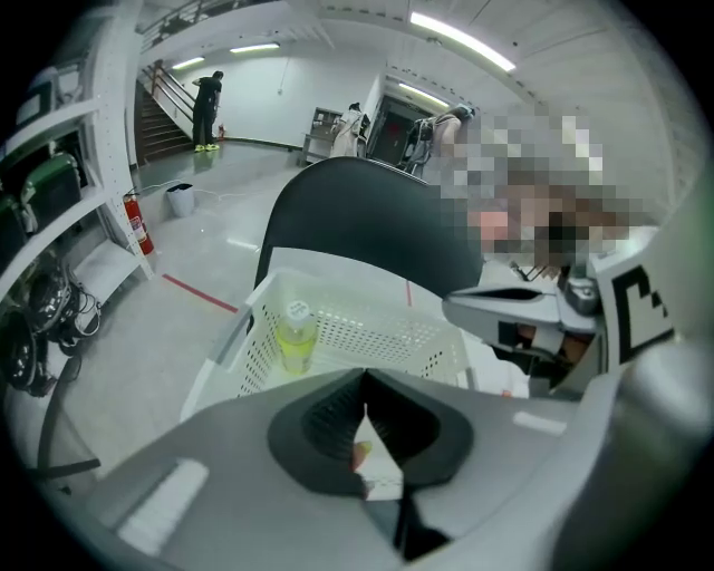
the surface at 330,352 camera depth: 0.378m
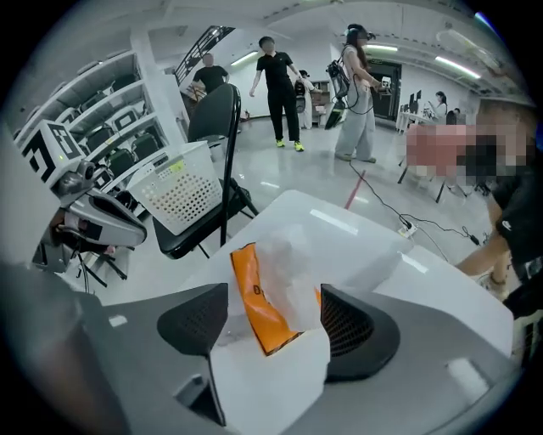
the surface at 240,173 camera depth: 1.537m
